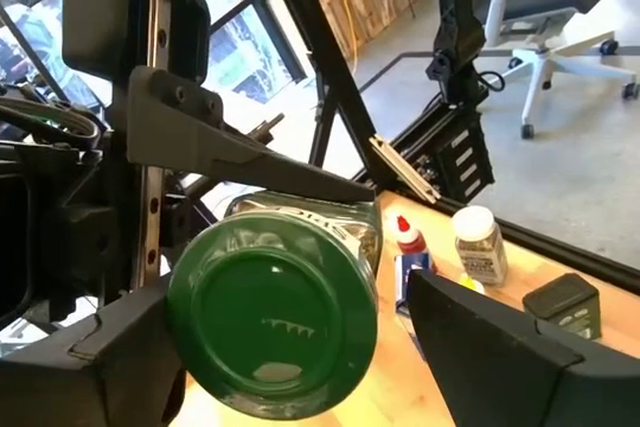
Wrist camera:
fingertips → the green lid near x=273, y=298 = 33 millimetres
